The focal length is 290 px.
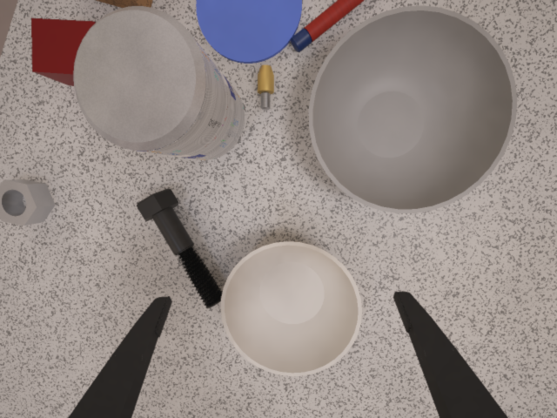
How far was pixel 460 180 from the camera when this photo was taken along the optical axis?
214 millimetres

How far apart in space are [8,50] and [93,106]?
21.0 cm

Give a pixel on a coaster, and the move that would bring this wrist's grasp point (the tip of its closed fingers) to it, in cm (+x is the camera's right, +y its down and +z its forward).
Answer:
[248, 27], offset (-2.7, -19.4, 10.6)

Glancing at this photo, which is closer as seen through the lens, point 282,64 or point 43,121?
point 282,64

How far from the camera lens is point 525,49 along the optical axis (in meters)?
0.232

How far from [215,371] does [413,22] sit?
1.122ft

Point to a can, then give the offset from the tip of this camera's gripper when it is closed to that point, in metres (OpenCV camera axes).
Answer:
(155,87), offset (-0.065, -0.105, 0.012)

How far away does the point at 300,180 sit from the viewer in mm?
259

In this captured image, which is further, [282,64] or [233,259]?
[233,259]

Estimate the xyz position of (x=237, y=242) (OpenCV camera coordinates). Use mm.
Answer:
(-39, 31, 270)

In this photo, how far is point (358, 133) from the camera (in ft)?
0.808

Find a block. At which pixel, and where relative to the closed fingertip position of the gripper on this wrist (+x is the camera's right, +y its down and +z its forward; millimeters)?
(57, 47), offset (-175, -168, 88)

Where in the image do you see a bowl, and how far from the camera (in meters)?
(291,308), 0.269 meters

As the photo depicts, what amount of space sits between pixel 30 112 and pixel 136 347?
10.91 inches

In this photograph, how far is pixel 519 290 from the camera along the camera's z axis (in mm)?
254

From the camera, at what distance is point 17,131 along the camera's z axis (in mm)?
276

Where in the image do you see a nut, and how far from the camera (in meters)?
(16, 205), 0.276 meters

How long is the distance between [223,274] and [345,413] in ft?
0.590

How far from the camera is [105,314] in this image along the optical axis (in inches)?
11.44

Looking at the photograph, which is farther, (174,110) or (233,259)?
(233,259)

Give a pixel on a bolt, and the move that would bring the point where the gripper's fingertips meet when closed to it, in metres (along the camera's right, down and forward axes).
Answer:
[180, 243], offset (-0.086, -0.012, 0.112)

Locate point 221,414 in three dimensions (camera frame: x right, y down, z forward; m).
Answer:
(-0.058, 0.208, 0.293)

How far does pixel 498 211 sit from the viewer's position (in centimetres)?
24.8
